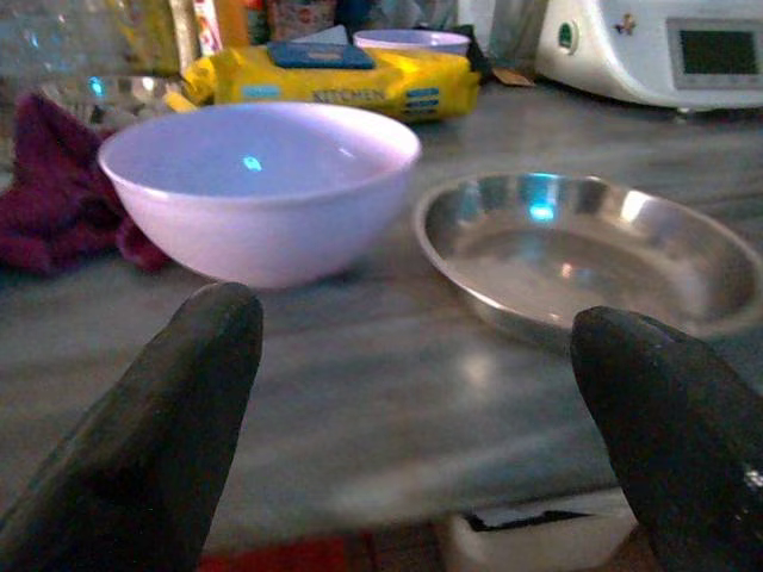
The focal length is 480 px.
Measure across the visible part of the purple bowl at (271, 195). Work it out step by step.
True size ≈ 12.3 cm
Endpoints: (118, 195), (405, 195)
Apparent size = 405 - 118 = 287 px
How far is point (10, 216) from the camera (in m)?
0.236
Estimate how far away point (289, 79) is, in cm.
40.7
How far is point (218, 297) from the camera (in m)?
0.090
